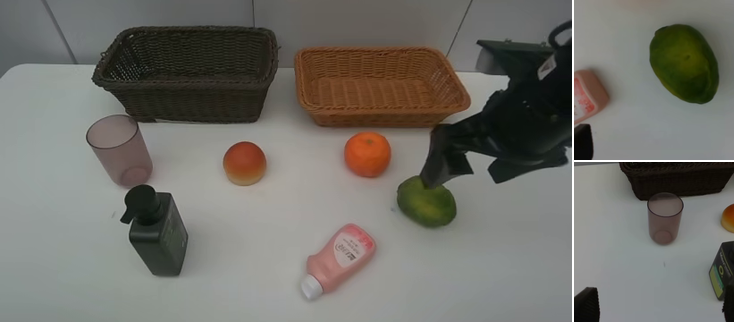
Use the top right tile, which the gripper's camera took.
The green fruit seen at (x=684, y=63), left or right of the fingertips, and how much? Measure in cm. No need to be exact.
I'd say 2 centimeters to the right.
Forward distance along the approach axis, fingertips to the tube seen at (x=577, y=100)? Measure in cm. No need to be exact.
Approximately 11 centimeters.
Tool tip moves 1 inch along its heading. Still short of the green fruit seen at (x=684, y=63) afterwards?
yes
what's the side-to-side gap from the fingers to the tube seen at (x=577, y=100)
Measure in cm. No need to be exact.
Should be 10 centimeters to the left.
